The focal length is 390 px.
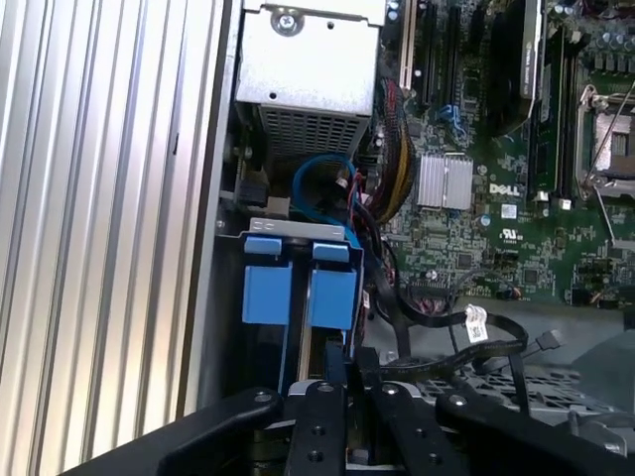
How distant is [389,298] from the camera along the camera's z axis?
21.5cm

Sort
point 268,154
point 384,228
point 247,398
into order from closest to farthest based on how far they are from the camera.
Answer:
1. point 247,398
2. point 268,154
3. point 384,228

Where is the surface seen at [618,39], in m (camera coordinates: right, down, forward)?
(0.260, -0.176, 0.336)

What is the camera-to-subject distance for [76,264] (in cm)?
33.0

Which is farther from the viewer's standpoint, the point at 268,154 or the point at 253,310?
the point at 268,154

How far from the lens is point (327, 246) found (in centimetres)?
17.9

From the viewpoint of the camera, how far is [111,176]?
33.7 centimetres

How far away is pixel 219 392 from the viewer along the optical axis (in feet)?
0.769

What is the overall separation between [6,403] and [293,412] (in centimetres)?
33.7

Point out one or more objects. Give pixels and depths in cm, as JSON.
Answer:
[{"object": "blue-framed disk", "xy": [332, 292], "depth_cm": 18.1}]

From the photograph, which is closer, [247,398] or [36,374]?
[247,398]

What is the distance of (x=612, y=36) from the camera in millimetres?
336

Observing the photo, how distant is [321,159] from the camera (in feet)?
0.791

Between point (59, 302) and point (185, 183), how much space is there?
0.145 meters

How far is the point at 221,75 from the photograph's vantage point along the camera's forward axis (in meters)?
0.170

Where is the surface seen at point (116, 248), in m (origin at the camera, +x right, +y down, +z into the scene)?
(-0.173, 0.005, 0.334)

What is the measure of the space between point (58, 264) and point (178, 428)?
0.993 ft

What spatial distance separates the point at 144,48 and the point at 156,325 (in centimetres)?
24.5
